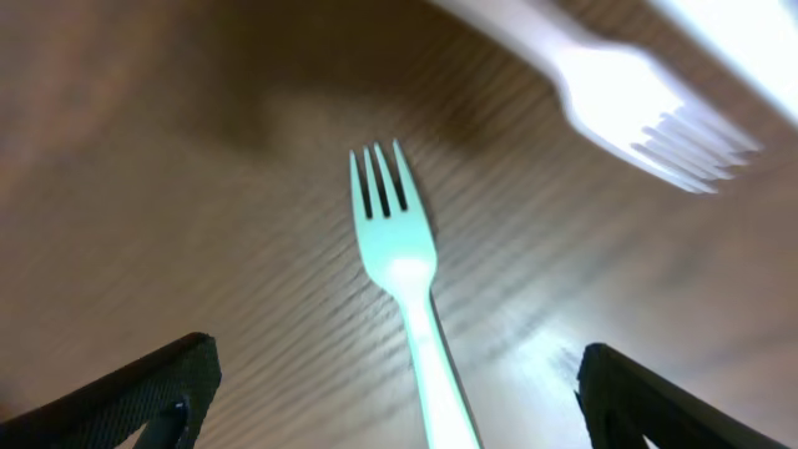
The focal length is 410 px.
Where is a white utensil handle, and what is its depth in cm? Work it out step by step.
Position in the image: (447, 422)
Edges: (416, 382), (452, 370)
Apparent span = √((452 - 416)² + (382 - 370)²) = 38 px
True span ≈ 1.6 cm
Distance from the camera = focal length · true span / apparent span = 410 · 1.6 / 38 = 17.3 cm
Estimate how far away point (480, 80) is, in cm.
13.1
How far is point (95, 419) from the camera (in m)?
0.06
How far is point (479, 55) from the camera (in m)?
0.13
